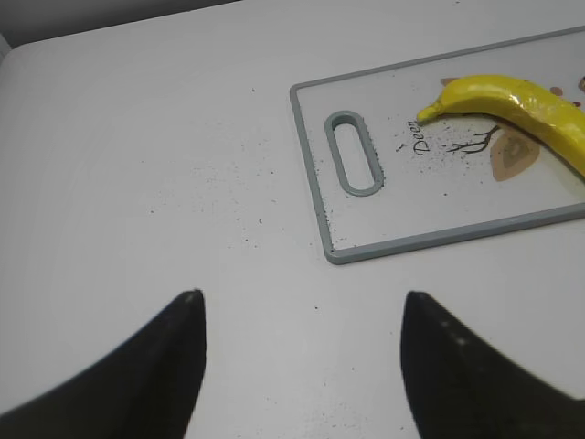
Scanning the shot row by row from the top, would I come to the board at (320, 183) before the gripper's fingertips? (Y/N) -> Y
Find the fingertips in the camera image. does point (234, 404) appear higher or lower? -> lower
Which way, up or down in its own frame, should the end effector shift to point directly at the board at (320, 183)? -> down
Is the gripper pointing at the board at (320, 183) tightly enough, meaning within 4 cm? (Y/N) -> N
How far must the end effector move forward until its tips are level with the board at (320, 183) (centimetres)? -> 29.2 cm
